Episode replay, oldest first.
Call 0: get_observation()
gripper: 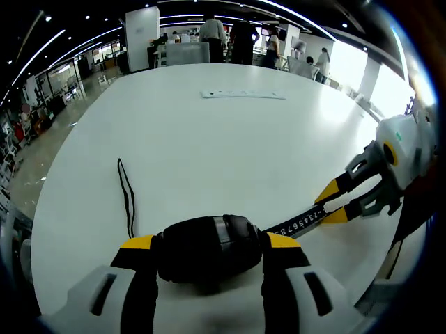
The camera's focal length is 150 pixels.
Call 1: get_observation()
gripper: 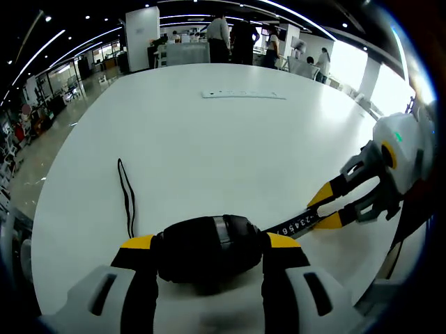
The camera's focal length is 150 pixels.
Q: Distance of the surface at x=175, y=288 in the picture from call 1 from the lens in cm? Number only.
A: 11.3
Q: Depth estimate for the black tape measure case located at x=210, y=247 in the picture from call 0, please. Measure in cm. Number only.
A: 7.8
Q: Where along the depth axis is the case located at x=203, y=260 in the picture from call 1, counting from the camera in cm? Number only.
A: 7.6
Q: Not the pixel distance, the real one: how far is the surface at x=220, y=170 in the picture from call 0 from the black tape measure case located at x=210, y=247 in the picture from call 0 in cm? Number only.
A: 14.9
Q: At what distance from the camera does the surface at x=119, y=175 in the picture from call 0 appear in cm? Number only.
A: 19.9
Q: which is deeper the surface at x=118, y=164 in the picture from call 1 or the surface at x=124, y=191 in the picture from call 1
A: surface at x=118, y=164 in the picture from call 1
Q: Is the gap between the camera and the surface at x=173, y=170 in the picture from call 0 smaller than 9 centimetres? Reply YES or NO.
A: NO
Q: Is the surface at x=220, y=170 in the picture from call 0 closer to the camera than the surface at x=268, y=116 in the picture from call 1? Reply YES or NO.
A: YES
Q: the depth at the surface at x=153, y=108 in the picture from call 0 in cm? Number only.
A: 34.0
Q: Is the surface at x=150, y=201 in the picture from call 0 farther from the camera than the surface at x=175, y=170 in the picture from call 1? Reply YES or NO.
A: NO
